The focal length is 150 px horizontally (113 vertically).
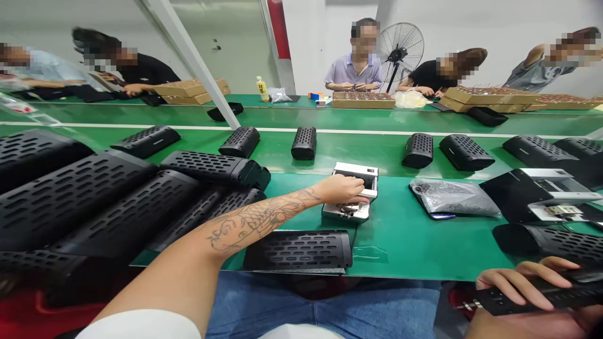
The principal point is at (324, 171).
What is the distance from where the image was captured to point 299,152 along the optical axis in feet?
2.06

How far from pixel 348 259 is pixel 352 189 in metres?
0.19

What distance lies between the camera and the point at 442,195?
474 millimetres

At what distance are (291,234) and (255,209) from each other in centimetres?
13.1

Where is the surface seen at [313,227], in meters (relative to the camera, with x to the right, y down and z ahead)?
(-0.034, 0.227, 0.453)

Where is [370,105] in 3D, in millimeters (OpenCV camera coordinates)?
(351, -669, 1134)

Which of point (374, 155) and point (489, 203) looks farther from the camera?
point (374, 155)

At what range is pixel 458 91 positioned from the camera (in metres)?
1.05

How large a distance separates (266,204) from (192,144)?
90.9 cm

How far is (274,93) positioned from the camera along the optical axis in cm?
125.5

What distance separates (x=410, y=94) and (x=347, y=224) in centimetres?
130.2

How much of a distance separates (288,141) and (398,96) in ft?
3.28

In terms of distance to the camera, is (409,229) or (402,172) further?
(402,172)

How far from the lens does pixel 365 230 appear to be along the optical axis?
44.2cm

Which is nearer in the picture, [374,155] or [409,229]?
[409,229]

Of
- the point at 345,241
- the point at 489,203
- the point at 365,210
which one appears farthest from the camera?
the point at 489,203

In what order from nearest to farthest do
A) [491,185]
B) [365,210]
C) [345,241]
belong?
[345,241] → [365,210] → [491,185]

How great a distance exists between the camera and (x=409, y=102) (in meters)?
1.11

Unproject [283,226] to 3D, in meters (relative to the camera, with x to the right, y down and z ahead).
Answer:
(-0.127, 0.227, 0.460)

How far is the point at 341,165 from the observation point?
434 mm

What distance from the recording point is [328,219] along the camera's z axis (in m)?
0.46

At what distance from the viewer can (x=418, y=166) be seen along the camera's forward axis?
618 mm

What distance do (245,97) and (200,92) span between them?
337 millimetres
